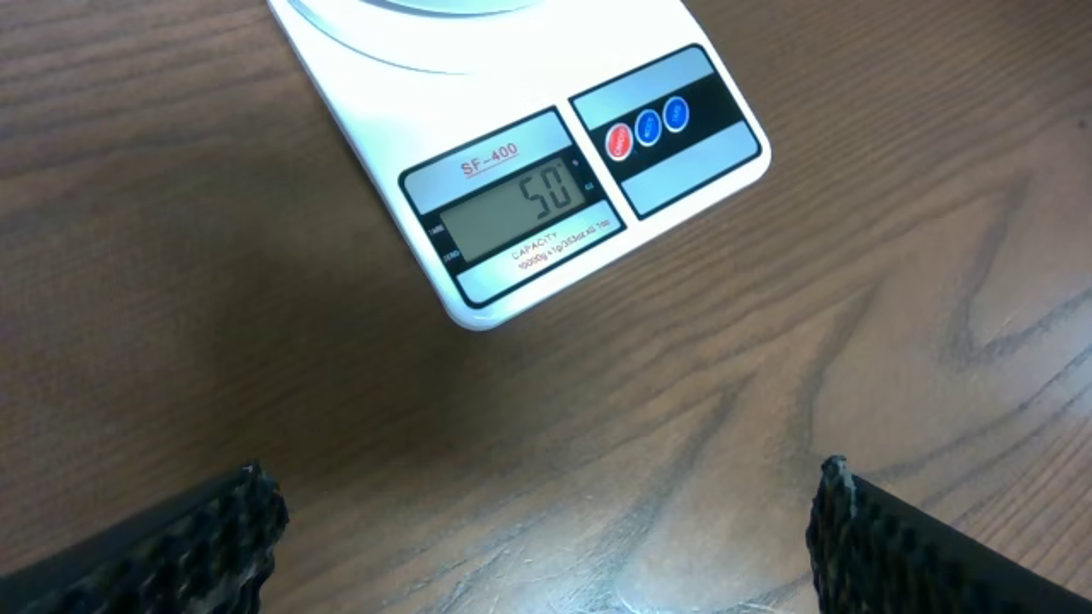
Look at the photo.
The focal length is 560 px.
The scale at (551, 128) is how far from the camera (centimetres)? 21.0 centimetres
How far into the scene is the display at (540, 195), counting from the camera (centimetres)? 20.4 centimetres
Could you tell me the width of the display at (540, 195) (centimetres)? 2.1 centimetres
